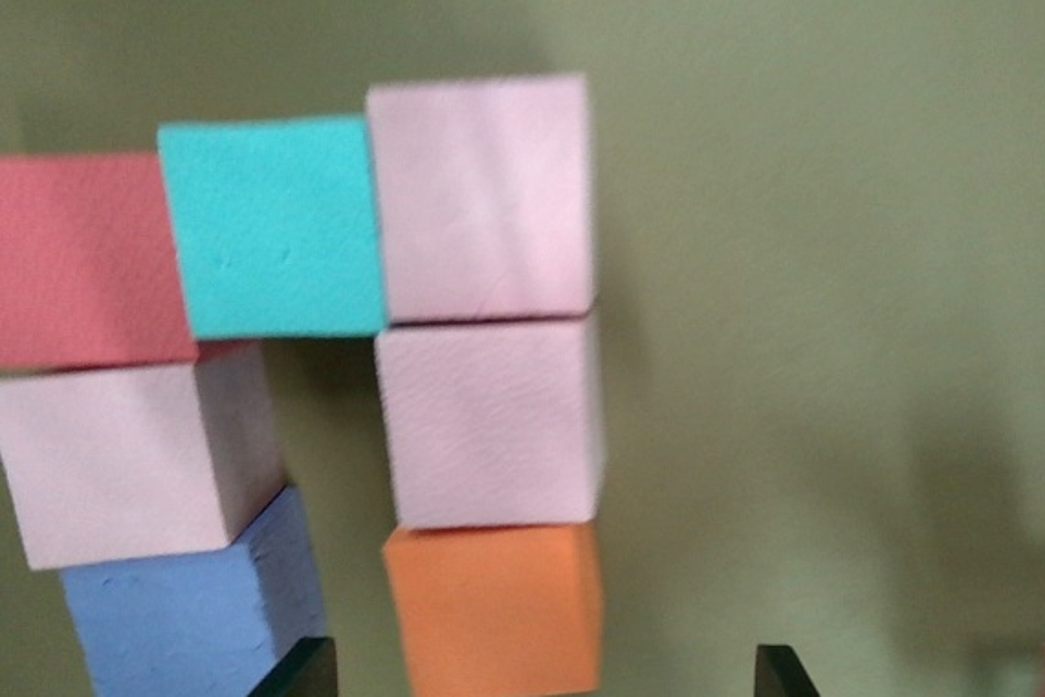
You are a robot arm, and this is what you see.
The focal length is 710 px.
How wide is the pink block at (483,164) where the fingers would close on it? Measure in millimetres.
58 mm

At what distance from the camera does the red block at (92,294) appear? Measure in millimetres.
204 mm

